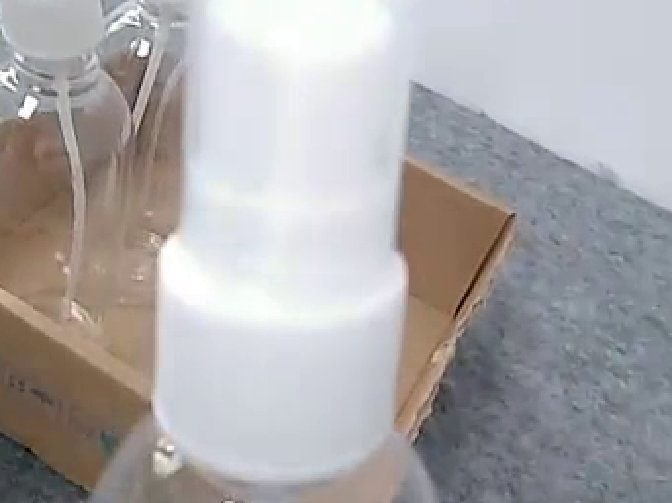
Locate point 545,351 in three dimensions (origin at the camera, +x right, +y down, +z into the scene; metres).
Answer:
(0.075, 0.036, 0.324)

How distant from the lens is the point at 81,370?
0.22m

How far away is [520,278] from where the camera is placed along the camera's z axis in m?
0.35

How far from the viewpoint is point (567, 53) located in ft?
1.35

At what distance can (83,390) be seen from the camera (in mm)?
220

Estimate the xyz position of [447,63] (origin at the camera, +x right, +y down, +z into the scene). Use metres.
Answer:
(0.052, -0.089, 0.440)

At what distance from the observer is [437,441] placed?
0.922 feet

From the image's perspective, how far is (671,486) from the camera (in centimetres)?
29.4

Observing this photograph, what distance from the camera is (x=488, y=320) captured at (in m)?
0.33

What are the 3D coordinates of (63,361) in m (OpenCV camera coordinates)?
(-0.069, 0.028, 0.219)

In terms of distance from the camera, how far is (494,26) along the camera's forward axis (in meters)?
0.42

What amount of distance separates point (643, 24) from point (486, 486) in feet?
0.72

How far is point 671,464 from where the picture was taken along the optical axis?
0.987ft
